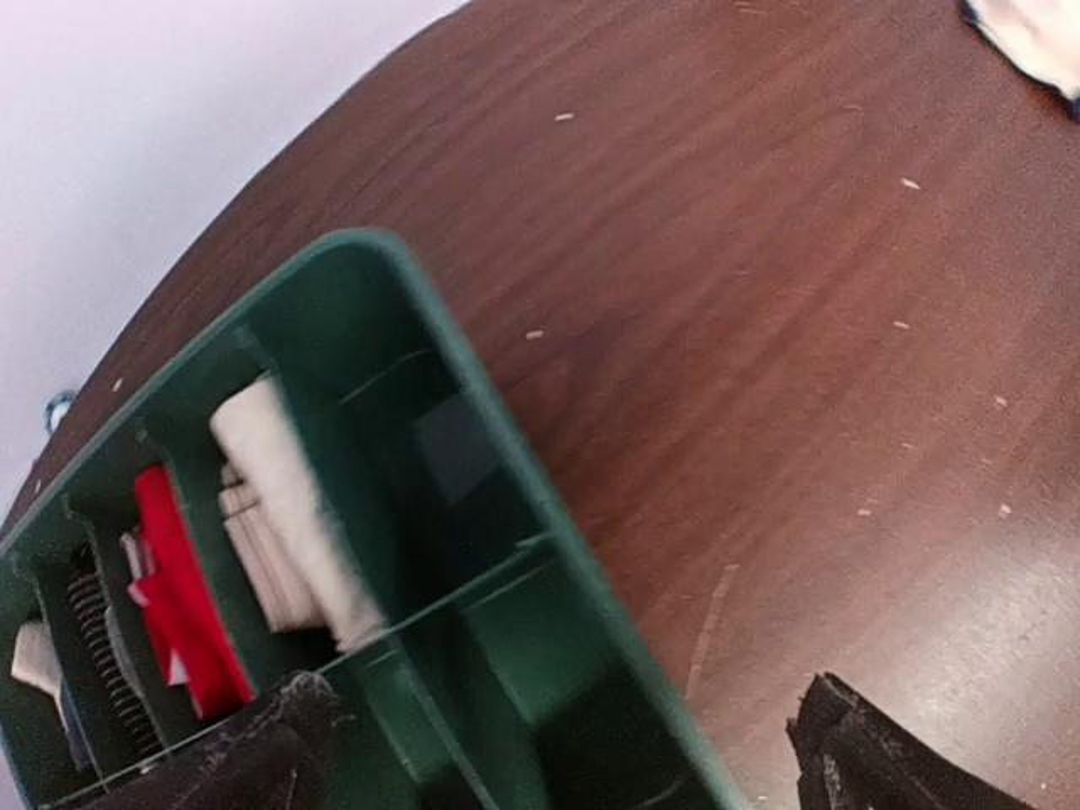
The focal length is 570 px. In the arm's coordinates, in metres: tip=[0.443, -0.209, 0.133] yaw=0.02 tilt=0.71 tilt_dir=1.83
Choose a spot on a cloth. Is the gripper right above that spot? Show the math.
Cloth: pixel (253, 429)
Going straight down, the gripper lands at: (620, 641)
Gap right in the image ≈ -0.123 m
Gap up in the image ≈ 0.071 m
Image right, in the arm's axes = (cos(yaw), sin(yaw)) = (cos(0.02), sin(0.02)) = (1.000, 0.020)
Image up, in the arm's axes = (-sin(yaw), cos(yaw)) = (-0.020, 1.000)
Move = gap right · image right + gap up · image up = -0.123 · (1.000, 0.020) + 0.071 · (-0.020, 1.000) = (-0.124, 0.069) m
Target = tip + move = (0.443, -0.209) + (-0.124, 0.069) = (0.319, -0.140) m
Length of the move = √((-0.124)² + 0.069²) = 0.142 m
Lined up (within 0.02 m)? 0.142 ≥ 0.02, so no
